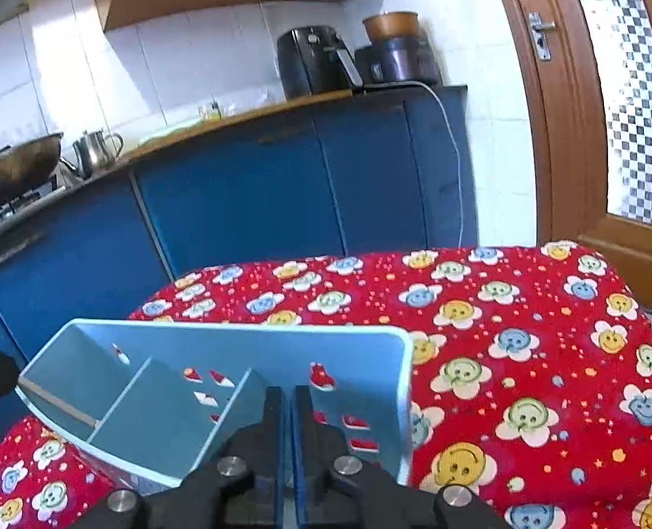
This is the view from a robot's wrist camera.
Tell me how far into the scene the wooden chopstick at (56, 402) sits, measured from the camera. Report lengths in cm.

13.5

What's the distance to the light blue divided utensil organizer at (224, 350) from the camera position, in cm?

13.8

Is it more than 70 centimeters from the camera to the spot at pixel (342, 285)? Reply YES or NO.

NO

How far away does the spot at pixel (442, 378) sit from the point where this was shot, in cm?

21.9

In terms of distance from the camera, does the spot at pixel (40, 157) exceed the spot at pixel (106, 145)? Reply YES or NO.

NO

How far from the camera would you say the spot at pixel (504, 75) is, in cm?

108.5

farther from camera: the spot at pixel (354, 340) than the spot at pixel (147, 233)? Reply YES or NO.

NO

